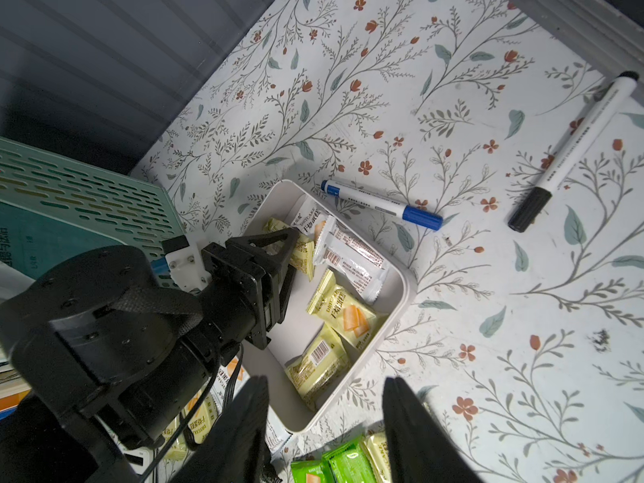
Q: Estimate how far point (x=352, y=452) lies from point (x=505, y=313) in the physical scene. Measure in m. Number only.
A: 0.198
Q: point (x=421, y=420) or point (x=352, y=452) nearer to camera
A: point (x=421, y=420)
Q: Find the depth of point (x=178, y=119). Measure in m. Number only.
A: 0.509
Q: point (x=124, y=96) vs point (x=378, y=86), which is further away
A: point (x=124, y=96)
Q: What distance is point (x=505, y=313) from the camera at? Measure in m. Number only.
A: 0.244
